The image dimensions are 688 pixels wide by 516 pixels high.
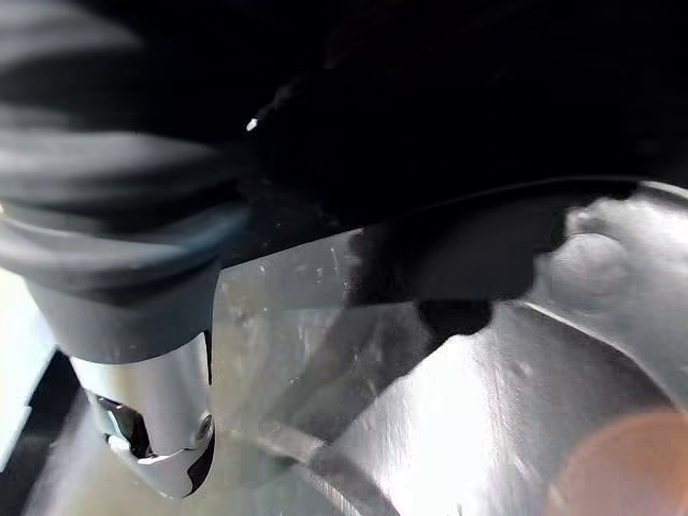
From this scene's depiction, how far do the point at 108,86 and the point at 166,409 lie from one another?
6.1 cm

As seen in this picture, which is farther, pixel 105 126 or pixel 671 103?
pixel 671 103

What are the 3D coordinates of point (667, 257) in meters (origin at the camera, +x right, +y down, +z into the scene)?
(0.079, -0.004, 0.079)

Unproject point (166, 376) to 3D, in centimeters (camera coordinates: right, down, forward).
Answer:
(-3.3, 2.1, 7.0)

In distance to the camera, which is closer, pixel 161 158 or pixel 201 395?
pixel 161 158

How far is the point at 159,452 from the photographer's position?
0.258 feet

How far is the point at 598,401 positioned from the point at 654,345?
0.69 inches

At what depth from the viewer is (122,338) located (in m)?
0.061

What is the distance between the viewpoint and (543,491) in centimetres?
7.9

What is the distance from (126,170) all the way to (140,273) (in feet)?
0.052

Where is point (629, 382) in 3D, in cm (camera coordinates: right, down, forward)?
(6.9, 2.5, 7.8)

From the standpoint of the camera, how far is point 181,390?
7.3cm

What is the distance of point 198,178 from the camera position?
0.055 metres

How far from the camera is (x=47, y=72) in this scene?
4.1cm

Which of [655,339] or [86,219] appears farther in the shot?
[655,339]

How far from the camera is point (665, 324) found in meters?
0.076

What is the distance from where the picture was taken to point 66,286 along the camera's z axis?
53 millimetres

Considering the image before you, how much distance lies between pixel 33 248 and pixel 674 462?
0.124 meters

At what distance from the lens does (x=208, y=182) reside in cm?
5.7
